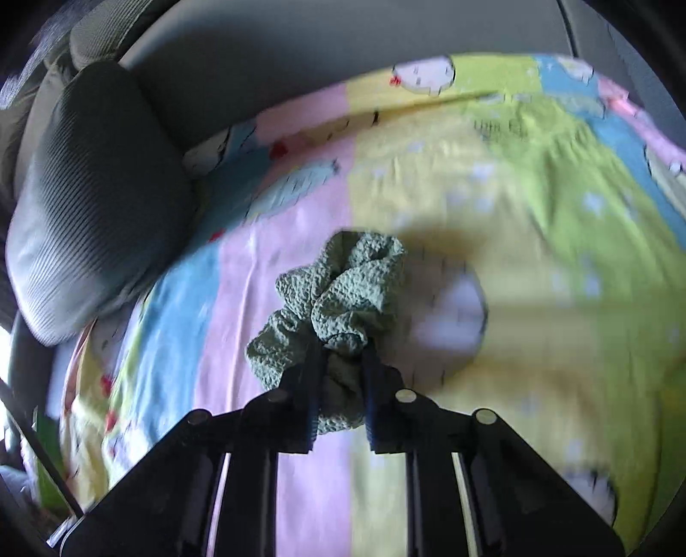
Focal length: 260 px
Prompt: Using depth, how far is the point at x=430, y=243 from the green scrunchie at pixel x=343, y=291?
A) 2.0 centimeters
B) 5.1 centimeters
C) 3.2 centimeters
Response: B

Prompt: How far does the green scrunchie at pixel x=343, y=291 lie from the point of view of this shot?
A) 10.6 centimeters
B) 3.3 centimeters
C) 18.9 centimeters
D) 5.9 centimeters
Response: A

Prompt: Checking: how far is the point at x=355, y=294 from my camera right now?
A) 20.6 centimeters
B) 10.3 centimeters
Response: B

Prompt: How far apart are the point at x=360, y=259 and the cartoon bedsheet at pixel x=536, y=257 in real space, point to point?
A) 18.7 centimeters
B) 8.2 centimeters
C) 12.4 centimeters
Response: B

